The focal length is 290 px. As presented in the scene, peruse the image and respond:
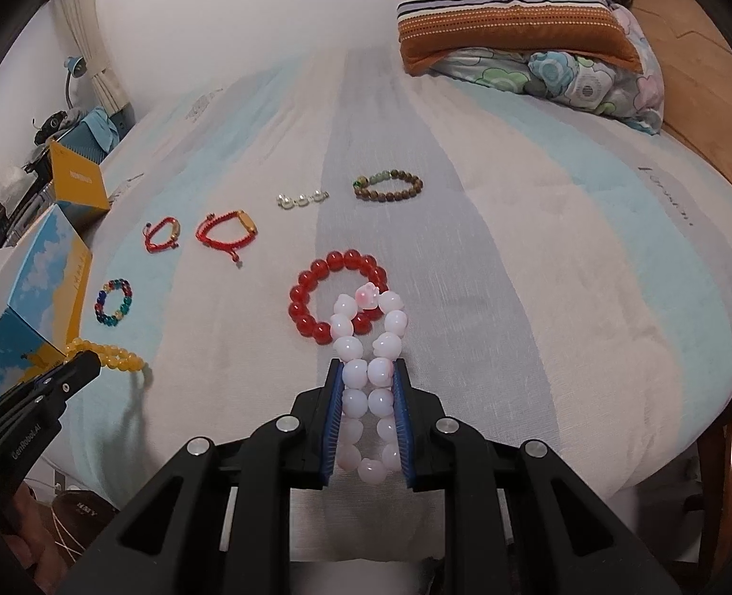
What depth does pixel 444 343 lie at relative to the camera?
18.4 cm

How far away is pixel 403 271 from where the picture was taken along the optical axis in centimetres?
22.1

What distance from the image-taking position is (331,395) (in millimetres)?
93

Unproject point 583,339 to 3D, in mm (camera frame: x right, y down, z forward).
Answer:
(157, 31, 167)

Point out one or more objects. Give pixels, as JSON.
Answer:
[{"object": "pink bead bracelet", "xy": [369, 367]}, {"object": "red bead bracelet", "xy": [336, 297]}]

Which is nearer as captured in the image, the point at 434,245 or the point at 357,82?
the point at 434,245

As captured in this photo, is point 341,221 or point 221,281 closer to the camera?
point 221,281

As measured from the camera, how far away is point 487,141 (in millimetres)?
342

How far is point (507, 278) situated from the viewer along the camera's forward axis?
205 millimetres

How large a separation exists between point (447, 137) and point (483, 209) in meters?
0.176

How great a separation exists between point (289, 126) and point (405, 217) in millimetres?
371

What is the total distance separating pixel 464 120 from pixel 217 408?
0.513 m

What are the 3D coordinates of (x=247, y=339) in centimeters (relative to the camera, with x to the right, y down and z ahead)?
(-8.8, 3.1, 20.2)

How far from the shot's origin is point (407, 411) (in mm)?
84

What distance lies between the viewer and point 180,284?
0.241 m

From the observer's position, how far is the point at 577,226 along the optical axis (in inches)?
8.96

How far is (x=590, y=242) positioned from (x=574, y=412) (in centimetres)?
16.6

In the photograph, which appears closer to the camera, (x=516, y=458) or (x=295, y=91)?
(x=516, y=458)
